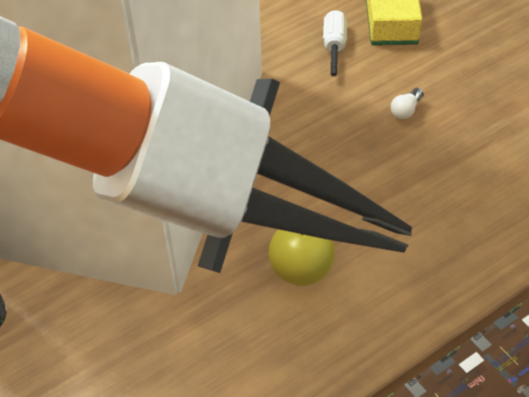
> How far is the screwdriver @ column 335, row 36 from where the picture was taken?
1009 millimeters
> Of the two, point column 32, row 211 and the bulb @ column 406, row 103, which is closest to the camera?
point column 32, row 211
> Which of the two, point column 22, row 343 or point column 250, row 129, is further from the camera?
point column 22, row 343
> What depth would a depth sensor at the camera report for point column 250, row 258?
846 millimeters
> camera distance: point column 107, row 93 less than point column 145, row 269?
yes
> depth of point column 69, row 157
368 millimeters
